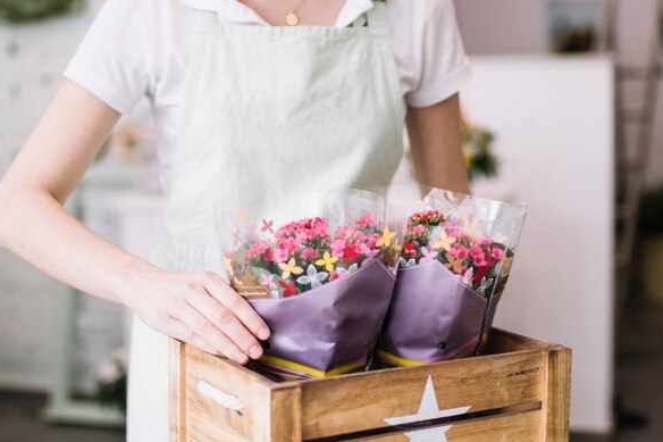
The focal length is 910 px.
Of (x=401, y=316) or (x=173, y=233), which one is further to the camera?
(x=173, y=233)

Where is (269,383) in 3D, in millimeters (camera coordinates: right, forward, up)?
(-61, 894, -160)

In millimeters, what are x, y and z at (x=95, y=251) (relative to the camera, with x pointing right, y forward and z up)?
(-287, 1107, -37)

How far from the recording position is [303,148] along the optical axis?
131cm

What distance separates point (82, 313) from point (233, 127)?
334 centimetres

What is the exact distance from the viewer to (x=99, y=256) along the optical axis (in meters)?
1.10

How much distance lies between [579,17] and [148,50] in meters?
6.69

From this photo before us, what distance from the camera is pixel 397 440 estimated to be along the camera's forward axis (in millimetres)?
976

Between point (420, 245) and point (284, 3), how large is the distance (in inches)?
19.7

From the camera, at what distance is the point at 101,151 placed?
444cm

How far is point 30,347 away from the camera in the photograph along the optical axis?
463cm

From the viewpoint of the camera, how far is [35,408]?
444cm

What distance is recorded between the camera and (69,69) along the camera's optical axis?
125 centimetres

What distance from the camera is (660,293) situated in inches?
300

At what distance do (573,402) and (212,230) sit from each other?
3212 millimetres

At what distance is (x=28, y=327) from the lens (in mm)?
4610

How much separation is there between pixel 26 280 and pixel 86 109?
3.57 m

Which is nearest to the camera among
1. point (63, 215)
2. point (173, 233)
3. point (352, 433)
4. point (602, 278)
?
point (352, 433)

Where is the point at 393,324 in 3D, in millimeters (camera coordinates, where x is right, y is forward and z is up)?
(72, 1045, -119)

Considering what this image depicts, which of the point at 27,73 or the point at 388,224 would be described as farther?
the point at 27,73

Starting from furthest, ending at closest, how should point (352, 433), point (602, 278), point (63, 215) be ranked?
1. point (602, 278)
2. point (63, 215)
3. point (352, 433)

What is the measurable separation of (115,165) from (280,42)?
3262mm

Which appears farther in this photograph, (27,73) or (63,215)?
(27,73)
